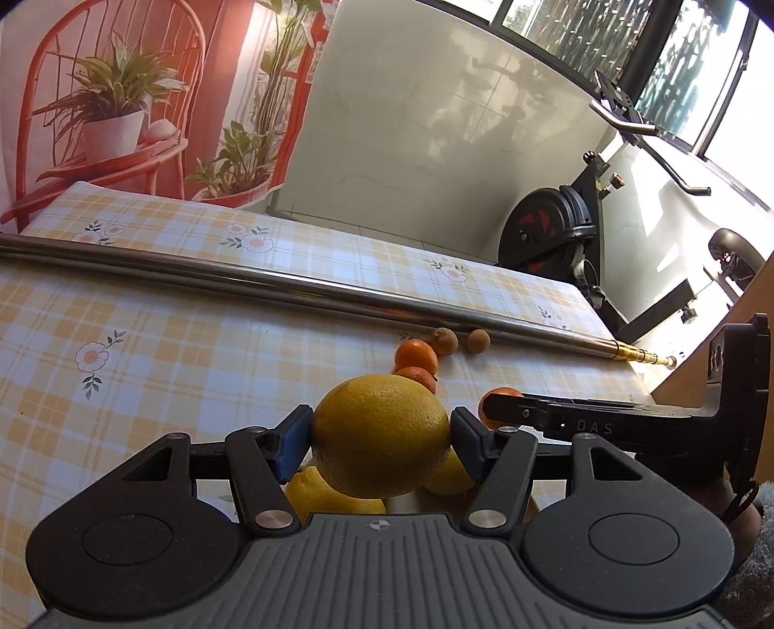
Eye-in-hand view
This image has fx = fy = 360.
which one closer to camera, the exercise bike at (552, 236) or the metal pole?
The metal pole is closer to the camera.

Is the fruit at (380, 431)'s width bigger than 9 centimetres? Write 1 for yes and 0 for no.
0

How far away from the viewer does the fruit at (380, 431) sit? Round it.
It's roughly 12 centimetres from the lens.

